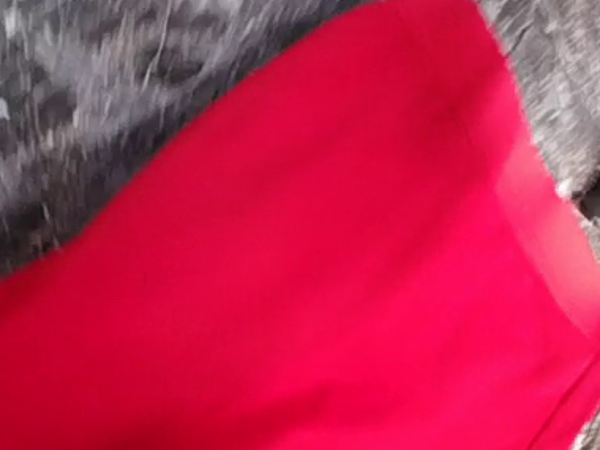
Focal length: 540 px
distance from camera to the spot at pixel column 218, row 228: 5.4 inches.
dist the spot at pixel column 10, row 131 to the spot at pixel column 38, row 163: 0.5 inches.
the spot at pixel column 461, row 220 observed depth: 6.8 inches.
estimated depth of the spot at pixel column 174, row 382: 5.1 inches.
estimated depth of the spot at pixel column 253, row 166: 5.6 inches.
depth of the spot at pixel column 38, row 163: 5.0 inches.
